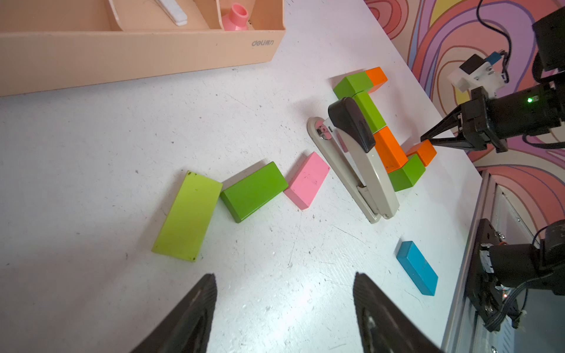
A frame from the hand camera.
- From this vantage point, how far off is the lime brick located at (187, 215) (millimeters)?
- 147 millimeters
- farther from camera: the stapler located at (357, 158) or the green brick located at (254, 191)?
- the stapler
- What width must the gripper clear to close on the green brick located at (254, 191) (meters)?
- 0.028 meters
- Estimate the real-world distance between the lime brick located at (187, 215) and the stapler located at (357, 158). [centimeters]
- 18.2 centimeters
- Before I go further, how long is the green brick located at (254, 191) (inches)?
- 2.3 inches
